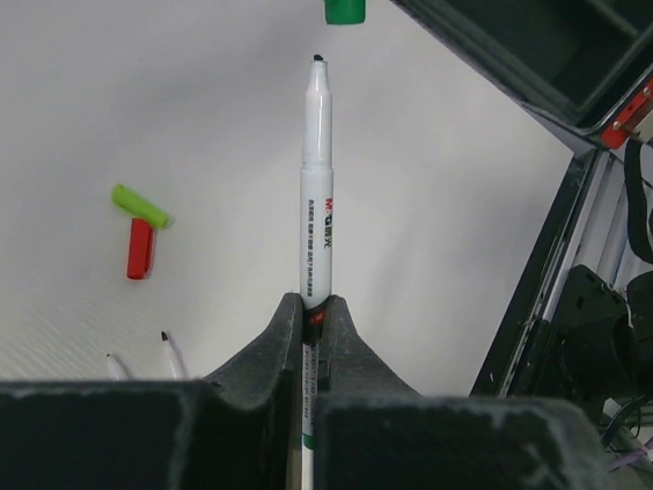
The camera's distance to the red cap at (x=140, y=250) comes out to 31cm.
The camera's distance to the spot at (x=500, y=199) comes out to 46cm.
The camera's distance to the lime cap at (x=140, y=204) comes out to 32cm.
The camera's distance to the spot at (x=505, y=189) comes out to 47cm.
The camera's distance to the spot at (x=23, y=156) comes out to 31cm.
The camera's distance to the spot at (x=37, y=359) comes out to 27cm.
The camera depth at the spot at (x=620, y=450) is 39cm.
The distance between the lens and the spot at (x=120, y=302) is 30cm.
